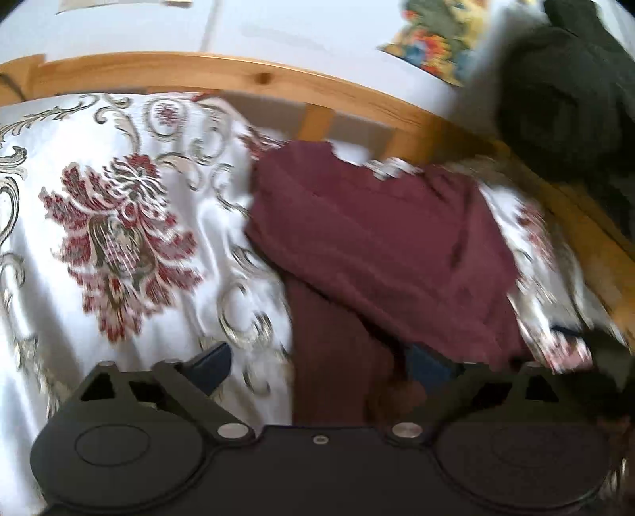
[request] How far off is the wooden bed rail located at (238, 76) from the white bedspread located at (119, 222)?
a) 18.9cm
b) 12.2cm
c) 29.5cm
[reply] c
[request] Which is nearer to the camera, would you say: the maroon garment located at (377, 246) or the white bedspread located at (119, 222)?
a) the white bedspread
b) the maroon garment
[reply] a
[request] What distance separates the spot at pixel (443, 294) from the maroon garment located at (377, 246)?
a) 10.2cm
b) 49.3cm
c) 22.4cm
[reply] a
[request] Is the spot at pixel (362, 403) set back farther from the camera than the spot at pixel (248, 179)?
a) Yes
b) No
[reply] b
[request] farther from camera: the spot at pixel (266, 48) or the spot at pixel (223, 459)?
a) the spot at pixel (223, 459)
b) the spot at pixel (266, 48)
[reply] b
